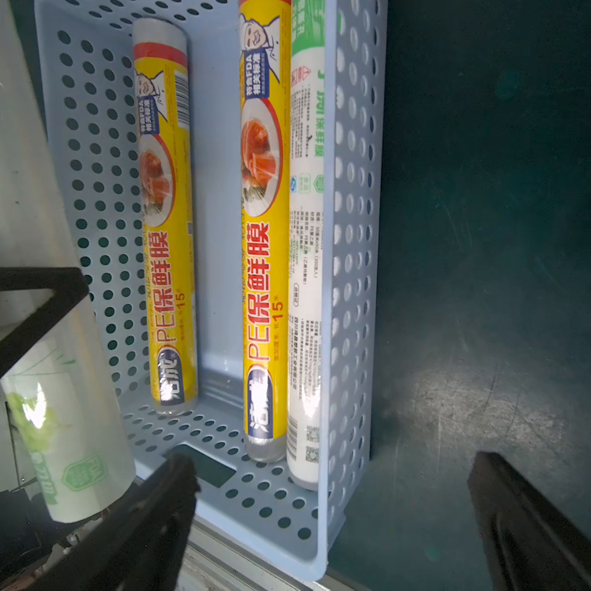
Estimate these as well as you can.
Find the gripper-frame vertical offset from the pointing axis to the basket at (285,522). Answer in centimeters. Down by 12.3 centimeters
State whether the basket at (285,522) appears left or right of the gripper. Left
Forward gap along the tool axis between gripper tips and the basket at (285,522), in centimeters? 6.2 centimeters
